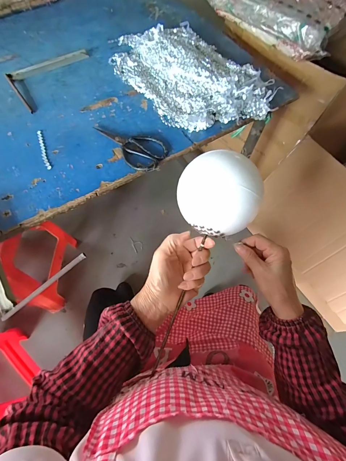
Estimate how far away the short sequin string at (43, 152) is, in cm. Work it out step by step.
Edge pixels: (38, 130), (49, 170)
Physical size ≈ 9.2 cm
Size in the image = √((49 − 38)² + (170 − 130)²) = 41 px
Focal length ≈ 250 px
Depth = focal length × physical size / size in the image = 250 × 9.2 / 41 = 56.1 cm
